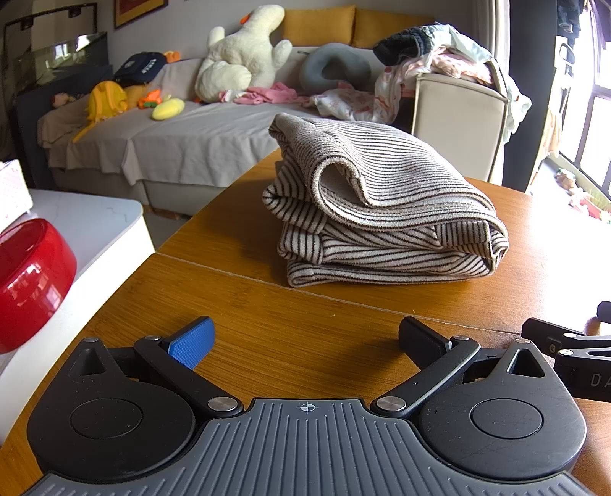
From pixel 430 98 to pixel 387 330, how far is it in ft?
2.125

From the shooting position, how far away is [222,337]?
6.00 inches

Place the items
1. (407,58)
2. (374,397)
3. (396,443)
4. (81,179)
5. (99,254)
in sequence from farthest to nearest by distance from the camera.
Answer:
(81,179)
(407,58)
(99,254)
(374,397)
(396,443)

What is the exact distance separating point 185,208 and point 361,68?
0.941m

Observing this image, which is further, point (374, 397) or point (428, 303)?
point (428, 303)

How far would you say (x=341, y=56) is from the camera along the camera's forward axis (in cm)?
100.8

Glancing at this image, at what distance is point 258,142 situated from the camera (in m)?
0.802

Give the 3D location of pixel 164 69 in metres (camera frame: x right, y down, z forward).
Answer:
(-0.902, -1.167, 1.382)

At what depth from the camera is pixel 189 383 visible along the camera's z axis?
2.70 inches

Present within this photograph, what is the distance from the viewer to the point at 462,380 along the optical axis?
0.253 feet

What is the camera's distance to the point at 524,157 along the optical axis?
0.936 metres

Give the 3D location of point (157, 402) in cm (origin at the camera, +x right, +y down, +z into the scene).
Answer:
(-3.7, 3.7, 5.7)

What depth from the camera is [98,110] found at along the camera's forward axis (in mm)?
1190

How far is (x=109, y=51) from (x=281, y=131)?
109.03 inches

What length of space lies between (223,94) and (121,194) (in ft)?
2.257

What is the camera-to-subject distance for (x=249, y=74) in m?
1.133

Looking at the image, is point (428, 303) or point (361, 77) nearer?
point (428, 303)

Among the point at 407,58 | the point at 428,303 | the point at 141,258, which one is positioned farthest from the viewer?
the point at 407,58

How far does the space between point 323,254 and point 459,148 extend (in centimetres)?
64.4

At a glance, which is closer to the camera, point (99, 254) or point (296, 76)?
point (99, 254)

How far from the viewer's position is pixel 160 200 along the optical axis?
112.6 centimetres

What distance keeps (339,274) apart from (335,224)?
32 millimetres

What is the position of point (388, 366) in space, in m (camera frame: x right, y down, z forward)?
(0.043, 0.060, 0.138)
